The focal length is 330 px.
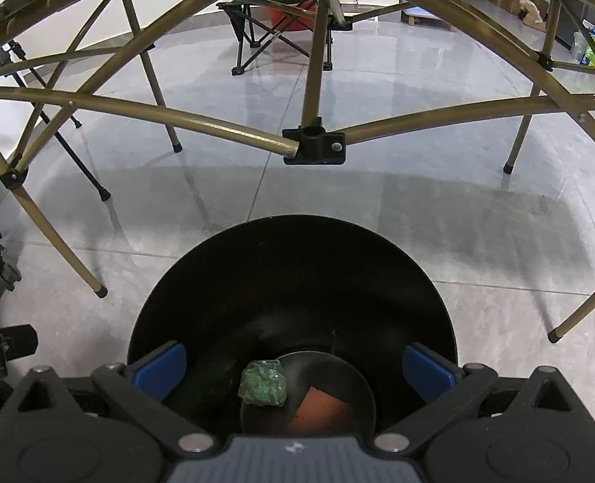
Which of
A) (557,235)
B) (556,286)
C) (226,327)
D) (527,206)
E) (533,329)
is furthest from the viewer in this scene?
(527,206)

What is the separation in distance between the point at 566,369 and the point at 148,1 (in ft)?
7.600

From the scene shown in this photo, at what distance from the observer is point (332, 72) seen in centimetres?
101.6

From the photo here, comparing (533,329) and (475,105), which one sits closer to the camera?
(475,105)

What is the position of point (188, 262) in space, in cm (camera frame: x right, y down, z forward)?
(-8.2, 1.5, 24.2)

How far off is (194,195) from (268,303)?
435mm

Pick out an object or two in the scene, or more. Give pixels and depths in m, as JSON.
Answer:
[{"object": "crumpled green scrap", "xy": [262, 383], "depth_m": 0.387}, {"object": "round black plastic bin", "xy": [295, 266], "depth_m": 0.295}]

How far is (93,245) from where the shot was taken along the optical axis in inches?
24.87

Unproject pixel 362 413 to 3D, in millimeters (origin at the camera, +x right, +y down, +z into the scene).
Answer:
(86, 224, 390)

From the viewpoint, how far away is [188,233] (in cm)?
62.3

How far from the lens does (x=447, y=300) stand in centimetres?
49.4

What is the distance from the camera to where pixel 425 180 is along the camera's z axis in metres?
0.664

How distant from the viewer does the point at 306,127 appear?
251 millimetres

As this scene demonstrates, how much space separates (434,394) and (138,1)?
2.199m

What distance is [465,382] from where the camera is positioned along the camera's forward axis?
7.6 cm

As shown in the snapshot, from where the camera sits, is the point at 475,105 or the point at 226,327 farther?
the point at 226,327

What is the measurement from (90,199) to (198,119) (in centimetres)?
67.1

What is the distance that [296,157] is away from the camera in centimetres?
25.3
